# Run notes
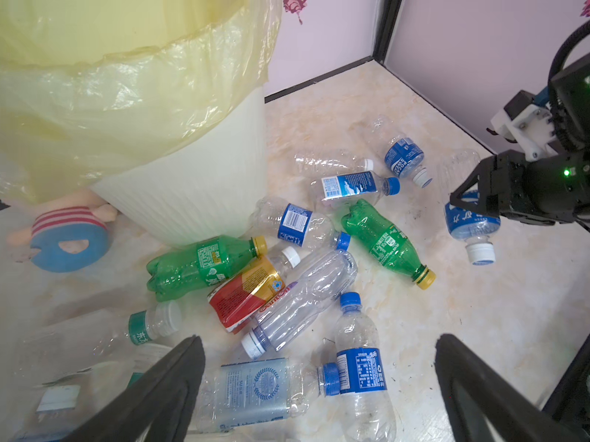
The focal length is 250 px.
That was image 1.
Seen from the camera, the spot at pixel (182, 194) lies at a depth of 280 mm.
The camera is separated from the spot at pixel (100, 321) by 331 mm.
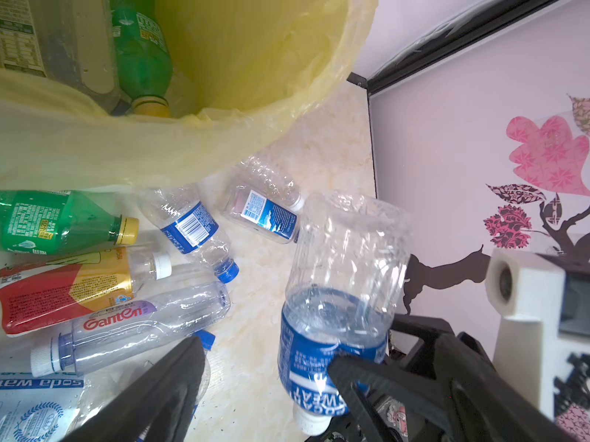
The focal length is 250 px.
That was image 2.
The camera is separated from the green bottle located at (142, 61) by 245 mm.
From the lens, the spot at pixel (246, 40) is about 233 mm away.
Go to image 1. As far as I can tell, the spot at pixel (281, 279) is 353 mm from the camera.
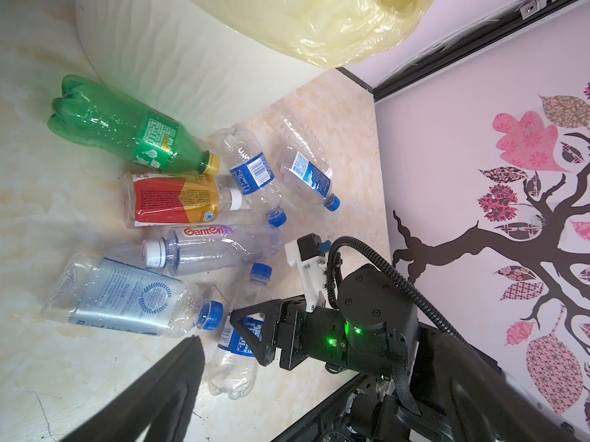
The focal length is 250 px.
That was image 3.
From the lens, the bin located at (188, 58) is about 214 mm away.
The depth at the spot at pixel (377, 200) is 696 mm.
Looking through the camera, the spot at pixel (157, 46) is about 215 mm away.
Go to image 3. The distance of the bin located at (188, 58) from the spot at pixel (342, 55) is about 131 mm.
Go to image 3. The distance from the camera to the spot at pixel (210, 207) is 321 mm.
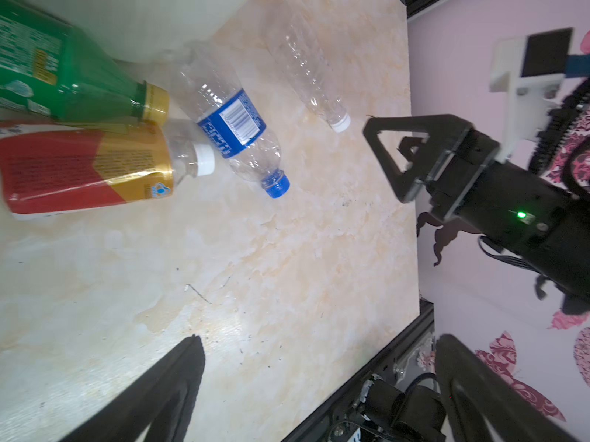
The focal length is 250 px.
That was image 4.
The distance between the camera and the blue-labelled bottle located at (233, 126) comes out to 240 mm.
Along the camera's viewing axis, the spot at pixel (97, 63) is 181 mm out.
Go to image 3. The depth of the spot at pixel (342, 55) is 179 mm.
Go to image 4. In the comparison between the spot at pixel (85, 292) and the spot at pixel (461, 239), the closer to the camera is the spot at pixel (85, 292).
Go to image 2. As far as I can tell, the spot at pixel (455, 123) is 536 mm from the camera.
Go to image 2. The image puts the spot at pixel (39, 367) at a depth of 253 mm.
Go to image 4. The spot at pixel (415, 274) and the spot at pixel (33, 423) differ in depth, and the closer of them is the spot at pixel (33, 423).
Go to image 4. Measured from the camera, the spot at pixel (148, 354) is 255 mm away.
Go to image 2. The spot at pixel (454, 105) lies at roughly 534 mm from the camera.
